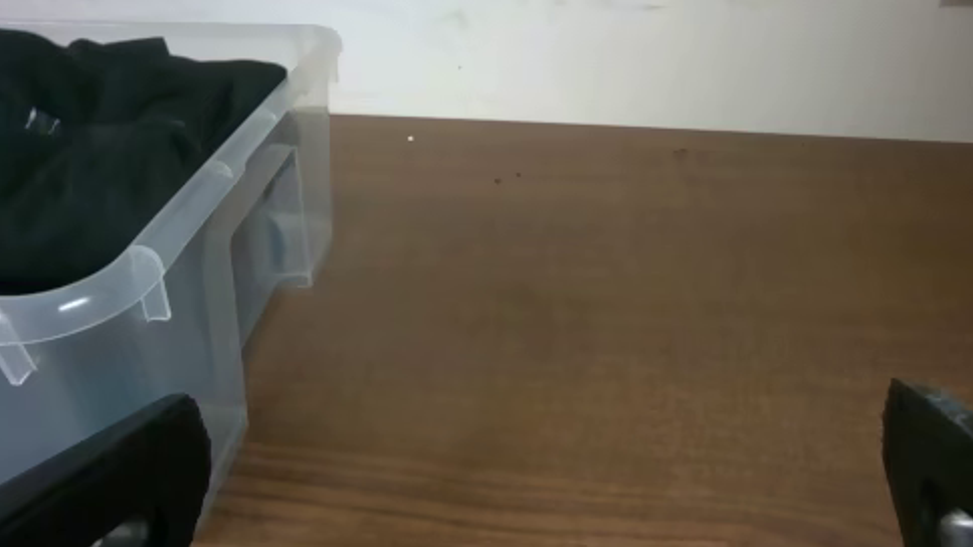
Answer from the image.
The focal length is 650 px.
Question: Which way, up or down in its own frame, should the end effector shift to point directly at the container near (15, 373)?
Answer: down

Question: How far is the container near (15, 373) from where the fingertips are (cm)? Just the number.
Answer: 17

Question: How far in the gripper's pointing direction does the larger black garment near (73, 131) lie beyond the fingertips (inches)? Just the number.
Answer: 7

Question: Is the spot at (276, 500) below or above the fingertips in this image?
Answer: below

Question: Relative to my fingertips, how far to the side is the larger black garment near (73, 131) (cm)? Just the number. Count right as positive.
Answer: -18

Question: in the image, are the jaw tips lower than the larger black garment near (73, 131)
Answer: yes

